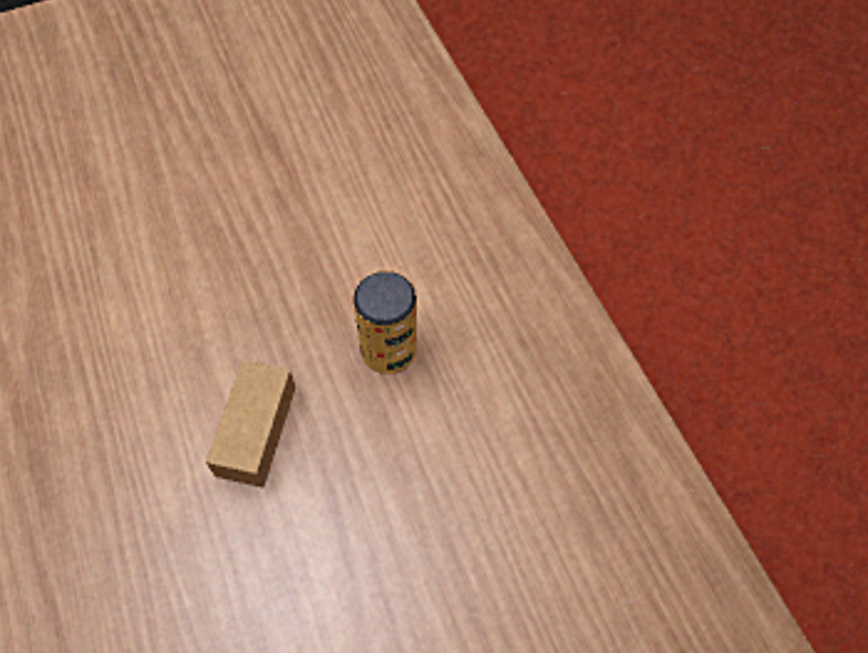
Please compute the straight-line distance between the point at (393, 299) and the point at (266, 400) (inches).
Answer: 7.0
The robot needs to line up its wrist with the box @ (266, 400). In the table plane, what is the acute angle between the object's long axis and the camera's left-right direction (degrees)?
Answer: 78
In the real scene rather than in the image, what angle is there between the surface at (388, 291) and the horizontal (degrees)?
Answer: 0
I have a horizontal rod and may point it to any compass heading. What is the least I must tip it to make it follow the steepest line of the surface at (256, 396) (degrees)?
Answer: 0
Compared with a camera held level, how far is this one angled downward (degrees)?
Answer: 60
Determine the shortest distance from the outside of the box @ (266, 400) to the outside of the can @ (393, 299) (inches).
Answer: 3.3
